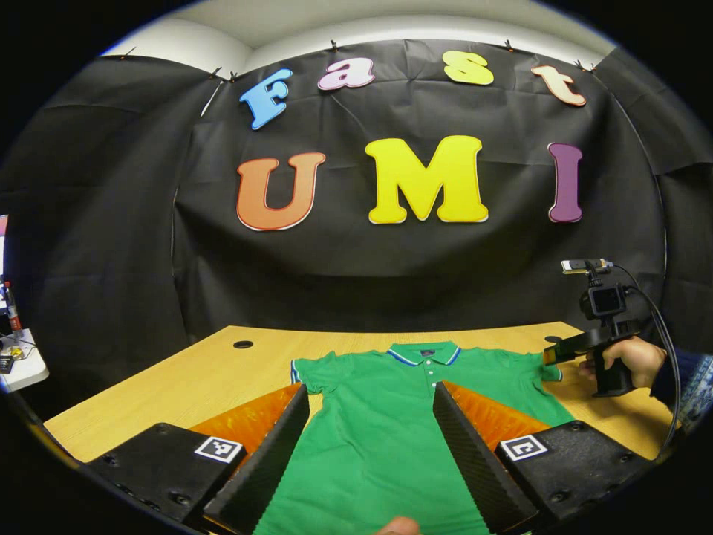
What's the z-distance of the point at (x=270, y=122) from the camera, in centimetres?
67.4 centimetres
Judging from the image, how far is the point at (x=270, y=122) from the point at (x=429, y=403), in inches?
39.7 inches
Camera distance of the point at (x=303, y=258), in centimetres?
67.7 centimetres
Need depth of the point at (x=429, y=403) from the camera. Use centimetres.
30.1 centimetres
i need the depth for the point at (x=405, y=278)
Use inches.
25.2 inches
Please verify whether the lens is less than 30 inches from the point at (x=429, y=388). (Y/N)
Y
